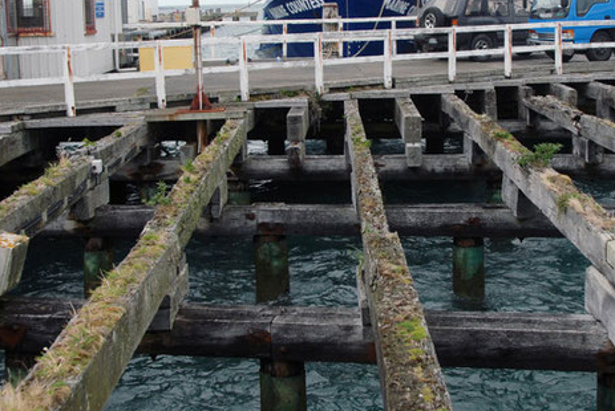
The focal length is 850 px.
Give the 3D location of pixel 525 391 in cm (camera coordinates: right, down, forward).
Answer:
(233, 199, 906)

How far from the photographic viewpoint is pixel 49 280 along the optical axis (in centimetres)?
1371

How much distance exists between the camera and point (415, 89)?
14634 millimetres

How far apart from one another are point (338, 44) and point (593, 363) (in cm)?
2058

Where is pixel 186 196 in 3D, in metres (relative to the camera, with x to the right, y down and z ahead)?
(-1.05, -0.08, 7.61)

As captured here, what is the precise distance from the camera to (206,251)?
15019 mm

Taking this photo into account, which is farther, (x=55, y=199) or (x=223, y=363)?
(x=223, y=363)

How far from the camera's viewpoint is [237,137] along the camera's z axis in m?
11.2

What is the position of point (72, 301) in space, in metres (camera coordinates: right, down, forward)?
(-1.87, 0.76, 7.12)

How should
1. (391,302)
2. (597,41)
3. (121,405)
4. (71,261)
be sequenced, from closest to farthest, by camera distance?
(391,302) < (121,405) < (71,261) < (597,41)

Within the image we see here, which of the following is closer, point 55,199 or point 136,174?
point 55,199

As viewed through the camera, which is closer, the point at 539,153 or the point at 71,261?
the point at 539,153

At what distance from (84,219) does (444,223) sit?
4353mm

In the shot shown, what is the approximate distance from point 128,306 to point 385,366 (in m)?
1.70

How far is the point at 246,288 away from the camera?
1303 cm

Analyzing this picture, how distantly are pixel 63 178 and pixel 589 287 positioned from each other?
5.30 m

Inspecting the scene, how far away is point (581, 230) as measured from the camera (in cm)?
626

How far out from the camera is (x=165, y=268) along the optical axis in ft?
20.3

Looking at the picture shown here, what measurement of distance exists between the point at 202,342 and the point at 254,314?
45 cm

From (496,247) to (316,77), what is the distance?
411 centimetres

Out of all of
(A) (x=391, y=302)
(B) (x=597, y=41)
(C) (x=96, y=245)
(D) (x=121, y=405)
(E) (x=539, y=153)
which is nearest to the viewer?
(A) (x=391, y=302)

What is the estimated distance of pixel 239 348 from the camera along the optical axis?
685 cm

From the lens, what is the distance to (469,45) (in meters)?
21.1
